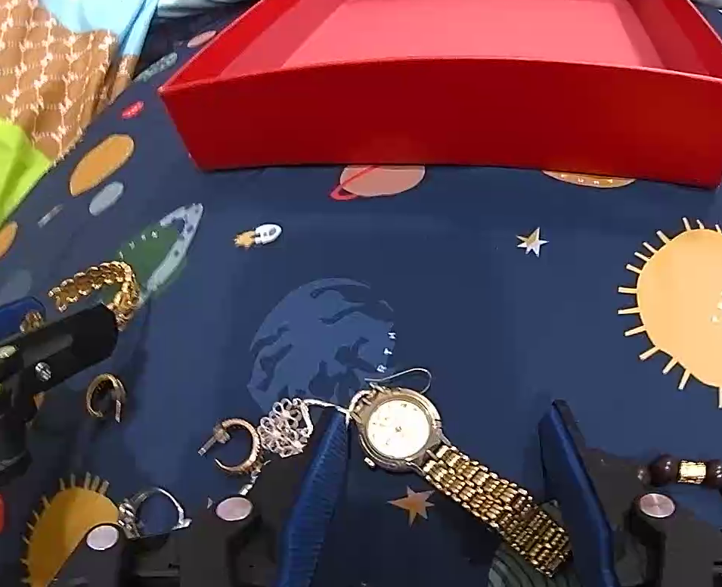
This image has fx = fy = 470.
[request] Range to the spot at pixel [505, 197]? A rough figure will do.
[reply] It's 168 millimetres away.
[request] Estimate the camera's range to the spot at pixel [665, 230]. A rough figure will do.
[reply] 142 millimetres or so.
[request] how much deeper in the frame is the spot at pixel [155, 365] than the spot at pixel [635, 495]
A rough figure will do.
[reply] It's 91 millimetres farther away.
[request] Quick one: depth of the spot at pixel [63, 494]? A rough figure will do.
[reply] Maybe 139 millimetres.
[request] Work out how far the spot at pixel [229, 166] is from the camera's viewpoint. A rough figure will do.
[reply] Estimated at 216 millimetres.
[request] So how far away from us is the spot at pixel [306, 131] in this picture? A rough figure will do.
[reply] Roughly 191 millimetres from the viewpoint.
